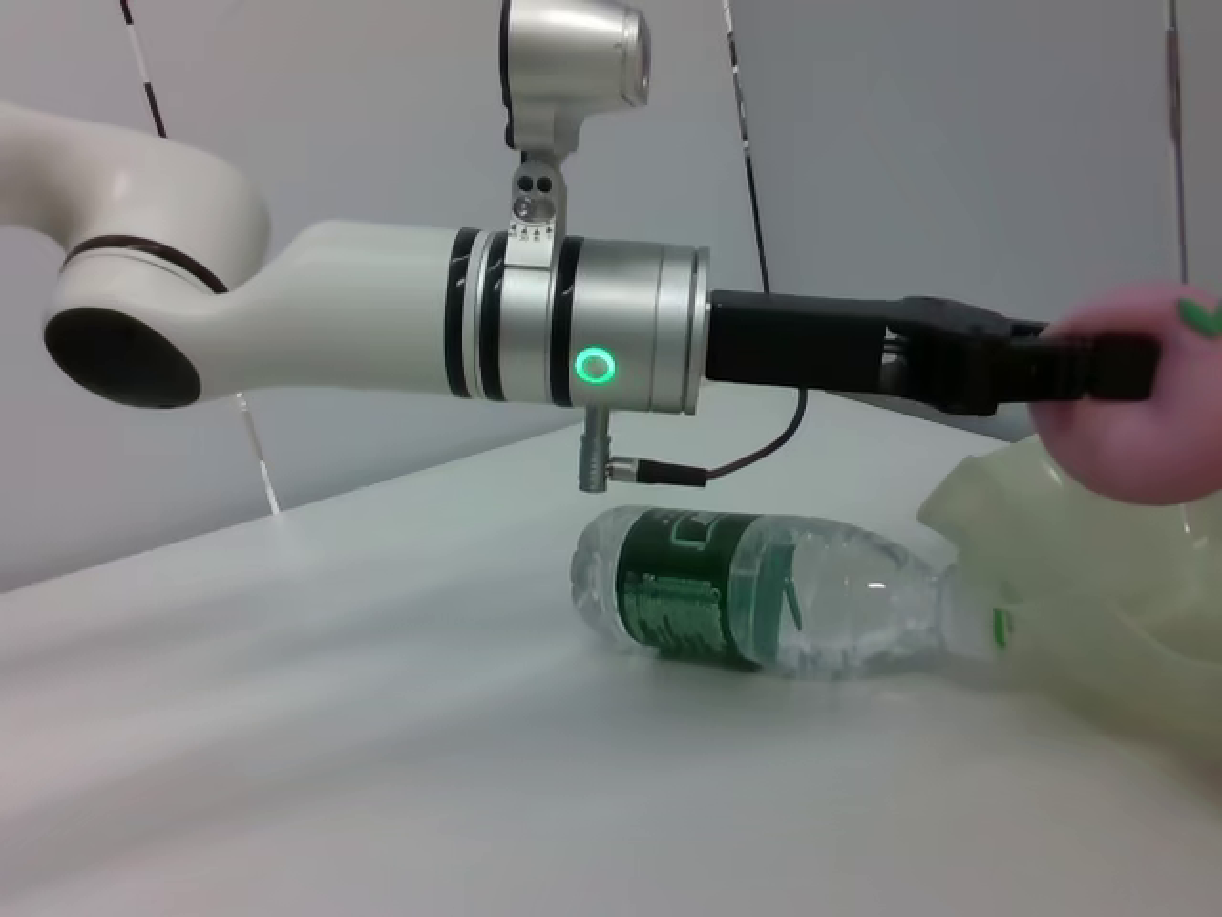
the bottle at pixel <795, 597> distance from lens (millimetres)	437
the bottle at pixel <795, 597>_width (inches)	2.4
